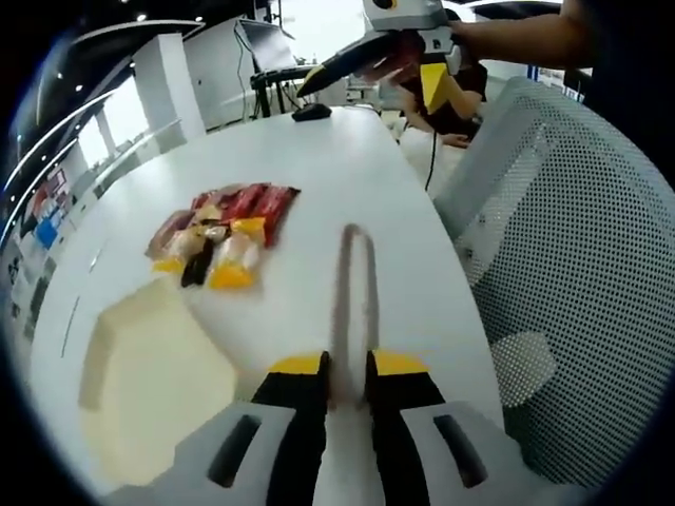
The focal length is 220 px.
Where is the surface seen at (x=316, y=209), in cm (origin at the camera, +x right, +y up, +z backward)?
(-2.9, 4.8, -22.3)

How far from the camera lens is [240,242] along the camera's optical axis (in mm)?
178

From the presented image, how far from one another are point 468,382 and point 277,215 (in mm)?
212

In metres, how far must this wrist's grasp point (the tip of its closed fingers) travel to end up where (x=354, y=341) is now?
0.013

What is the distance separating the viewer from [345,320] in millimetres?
144

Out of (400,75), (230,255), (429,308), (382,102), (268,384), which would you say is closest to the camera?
(268,384)

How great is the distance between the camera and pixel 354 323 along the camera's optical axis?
0.467 ft

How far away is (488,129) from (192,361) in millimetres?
314

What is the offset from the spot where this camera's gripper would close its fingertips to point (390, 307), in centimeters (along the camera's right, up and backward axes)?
(3.3, 1.5, -2.3)

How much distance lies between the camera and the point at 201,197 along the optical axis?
24.7 centimetres

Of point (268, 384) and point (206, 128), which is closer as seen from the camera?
point (268, 384)

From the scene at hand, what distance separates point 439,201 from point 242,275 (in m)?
0.202

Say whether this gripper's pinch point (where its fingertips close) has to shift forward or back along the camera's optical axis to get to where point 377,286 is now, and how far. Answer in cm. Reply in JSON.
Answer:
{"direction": "forward", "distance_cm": 3.5}

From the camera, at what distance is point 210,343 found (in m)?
0.134

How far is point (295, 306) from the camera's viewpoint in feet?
0.503

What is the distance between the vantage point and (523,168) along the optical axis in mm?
129

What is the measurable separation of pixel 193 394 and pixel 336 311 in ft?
0.400

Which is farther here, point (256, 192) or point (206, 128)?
point (206, 128)

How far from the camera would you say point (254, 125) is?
1.646 ft

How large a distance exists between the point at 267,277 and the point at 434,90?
0.611 ft

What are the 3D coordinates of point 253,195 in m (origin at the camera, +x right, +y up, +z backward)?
(-0.105, 0.069, -0.233)

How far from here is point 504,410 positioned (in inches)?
3.55

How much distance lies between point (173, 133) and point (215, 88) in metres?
1.275

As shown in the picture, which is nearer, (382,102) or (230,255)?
(230,255)

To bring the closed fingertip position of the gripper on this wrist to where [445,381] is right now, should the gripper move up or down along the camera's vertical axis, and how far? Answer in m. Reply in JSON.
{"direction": "down", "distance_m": 0.025}

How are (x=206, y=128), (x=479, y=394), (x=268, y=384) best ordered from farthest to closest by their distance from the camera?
(x=206, y=128)
(x=479, y=394)
(x=268, y=384)

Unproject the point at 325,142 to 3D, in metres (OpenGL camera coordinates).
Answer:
(-0.035, 0.193, -0.345)
